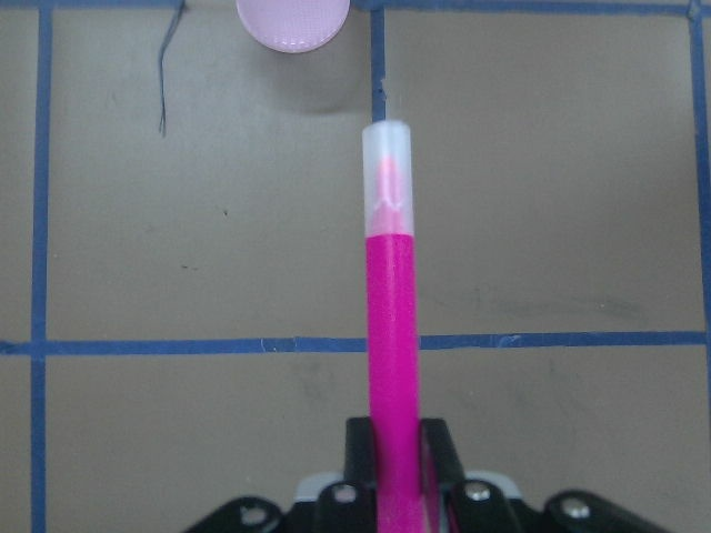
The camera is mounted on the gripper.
Compared with pixel <391, 294>, is pixel <284, 17> farther from the camera?
=> yes
Not the pixel distance, the real one: how far is pixel <284, 17> from pixel <13, 390>? Report lengths in centimeters.
=> about 32.0 centimeters
What's the depth to pixel <651, 309>? Report lengths in centimeters.
=> about 37.3 centimeters
